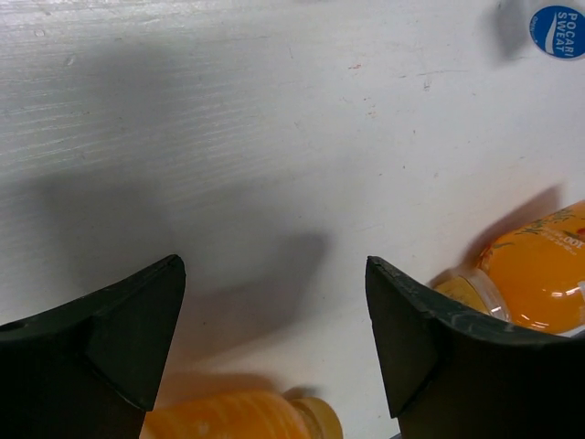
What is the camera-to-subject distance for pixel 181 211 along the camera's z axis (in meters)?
0.141

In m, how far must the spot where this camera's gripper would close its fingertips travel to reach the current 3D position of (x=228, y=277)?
0.026

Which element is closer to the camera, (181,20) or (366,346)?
(181,20)

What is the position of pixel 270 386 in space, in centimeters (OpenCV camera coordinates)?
(-0.9, 9.6, 20.9)

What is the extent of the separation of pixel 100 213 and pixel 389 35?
0.433 ft

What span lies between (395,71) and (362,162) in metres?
0.041

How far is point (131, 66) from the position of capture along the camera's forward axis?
113 mm

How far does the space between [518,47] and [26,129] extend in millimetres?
213

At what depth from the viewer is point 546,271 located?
19.2cm

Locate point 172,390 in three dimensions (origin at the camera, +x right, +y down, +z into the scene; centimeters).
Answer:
(-5.7, 8.5, 18.0)

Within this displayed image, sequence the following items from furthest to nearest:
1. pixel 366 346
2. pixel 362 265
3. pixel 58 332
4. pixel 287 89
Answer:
pixel 366 346
pixel 362 265
pixel 287 89
pixel 58 332

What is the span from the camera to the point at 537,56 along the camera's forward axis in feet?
0.597

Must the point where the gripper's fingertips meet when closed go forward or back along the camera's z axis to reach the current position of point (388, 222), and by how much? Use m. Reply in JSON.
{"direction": "forward", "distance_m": 0.040}

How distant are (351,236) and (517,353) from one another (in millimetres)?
134

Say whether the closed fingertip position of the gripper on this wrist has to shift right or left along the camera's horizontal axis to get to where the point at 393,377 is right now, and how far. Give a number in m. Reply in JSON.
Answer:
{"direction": "right", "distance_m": 0.038}

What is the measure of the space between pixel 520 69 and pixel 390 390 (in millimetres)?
172

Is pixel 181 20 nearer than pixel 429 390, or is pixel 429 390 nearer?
pixel 429 390

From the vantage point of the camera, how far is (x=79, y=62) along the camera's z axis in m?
0.107

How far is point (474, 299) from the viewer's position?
206 mm

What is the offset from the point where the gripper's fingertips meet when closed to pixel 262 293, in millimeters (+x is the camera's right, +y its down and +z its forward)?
(-6, 18, 26)

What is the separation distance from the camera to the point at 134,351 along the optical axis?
0.339 feet

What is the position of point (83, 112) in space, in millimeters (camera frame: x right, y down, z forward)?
(-64, -35, 113)

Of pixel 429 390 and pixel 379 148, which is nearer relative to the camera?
pixel 429 390

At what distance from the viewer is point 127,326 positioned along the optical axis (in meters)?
0.099

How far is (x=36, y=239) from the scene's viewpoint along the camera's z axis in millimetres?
123

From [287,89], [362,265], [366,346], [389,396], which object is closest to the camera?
[389,396]

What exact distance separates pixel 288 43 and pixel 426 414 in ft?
0.406
